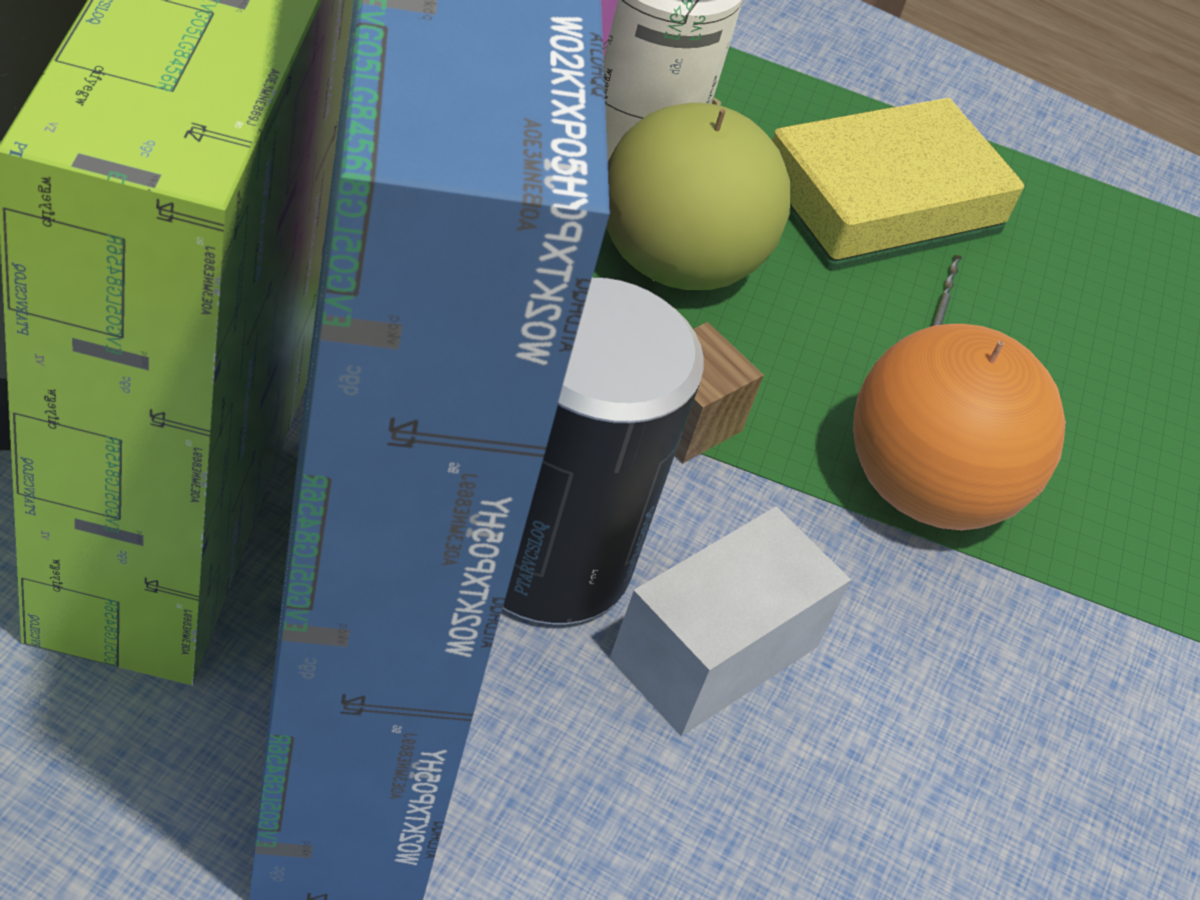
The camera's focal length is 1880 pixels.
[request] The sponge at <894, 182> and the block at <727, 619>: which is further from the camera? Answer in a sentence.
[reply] Ranking the sponge at <894, 182> and the block at <727, 619> by depth, the farther comes out as the sponge.
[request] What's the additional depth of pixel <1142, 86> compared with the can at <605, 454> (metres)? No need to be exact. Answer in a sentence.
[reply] From the viewpoint, pixel <1142, 86> is farther than the can at <605, 454> by approximately 2.08 m.
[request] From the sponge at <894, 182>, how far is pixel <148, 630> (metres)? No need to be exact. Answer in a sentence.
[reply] The Euclidean distance from the sponge at <894, 182> to pixel <148, 630> measures 0.41 m.
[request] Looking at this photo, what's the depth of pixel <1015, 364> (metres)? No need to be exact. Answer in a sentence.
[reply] The distance between the camera and pixel <1015, 364> comes out to 0.73 m.
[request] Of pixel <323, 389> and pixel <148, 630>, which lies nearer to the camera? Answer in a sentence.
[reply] Depth-wise, of pixel <323, 389> and pixel <148, 630>, the nearer is pixel <323, 389>.
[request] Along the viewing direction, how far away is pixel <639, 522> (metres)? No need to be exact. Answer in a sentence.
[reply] In this image, the depth of pixel <639, 522> is roughly 0.66 m.
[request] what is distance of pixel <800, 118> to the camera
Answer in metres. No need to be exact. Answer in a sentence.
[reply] The picture puts pixel <800, 118> at a depth of 0.93 m.
